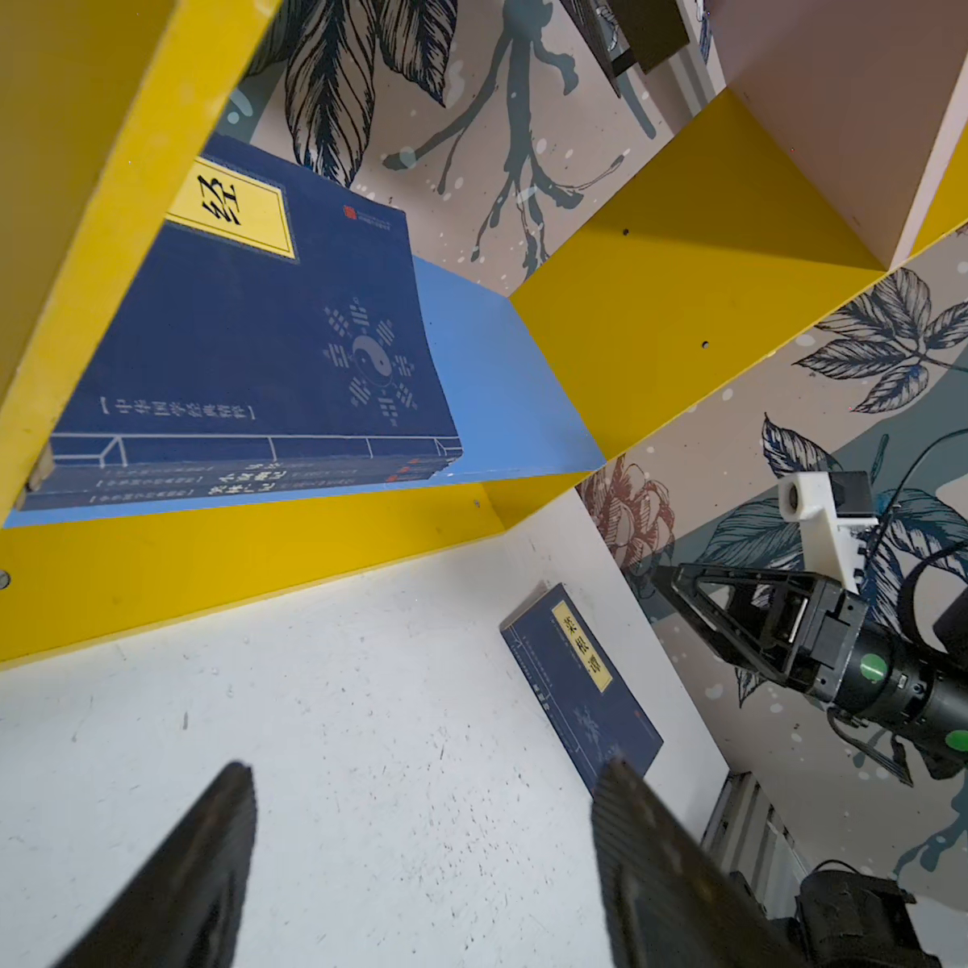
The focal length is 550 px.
Question: How far off is the yellow label at (224, 203) from the fingertips in each gripper direction, in centimeters? Return JSON. Positive means right and up and forward.
Answer: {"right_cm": -7.2, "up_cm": 8.0, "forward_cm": 16.4}

Question: How much do the fingers need to go left or right to get in line with the shelved navy book at (261, 374), in centimeters? Return JSON. Use signs: + is right.
Answer: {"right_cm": -5.4}

Question: Question for the scene: gripper goes 9 centimeters ahead in its facing direction — is the shelved navy book at (261, 374) still beyond it? Return JSON.
Answer: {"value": true}

